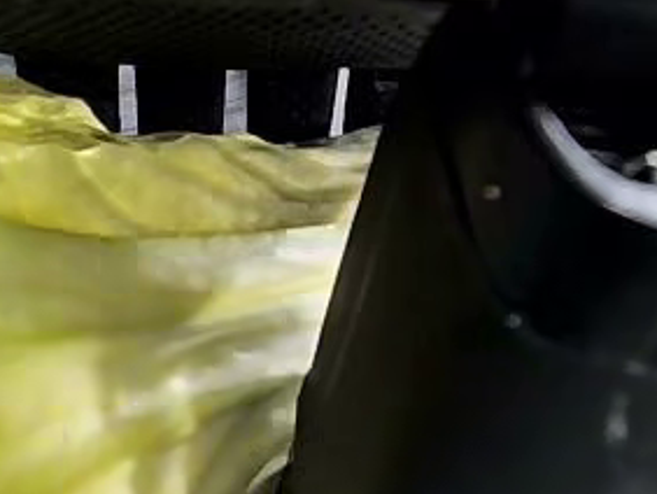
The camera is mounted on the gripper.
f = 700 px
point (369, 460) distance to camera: 6.6 cm
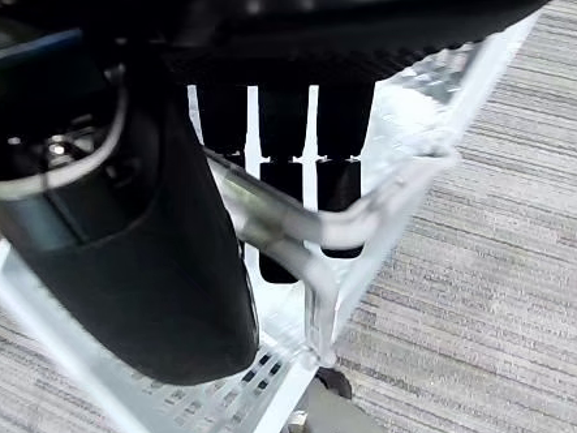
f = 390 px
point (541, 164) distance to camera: 62.7 cm
